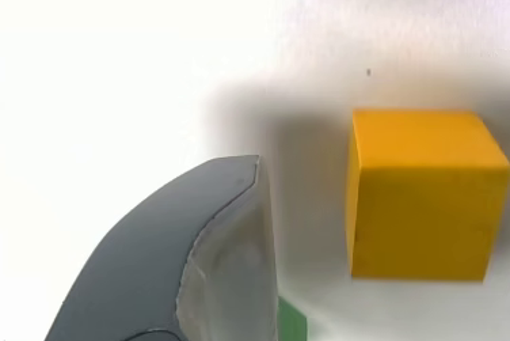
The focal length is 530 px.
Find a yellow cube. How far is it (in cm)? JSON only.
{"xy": [429, 203], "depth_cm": 14.8}
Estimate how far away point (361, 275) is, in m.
0.162
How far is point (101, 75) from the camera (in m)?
0.177
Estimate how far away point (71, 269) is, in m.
0.223
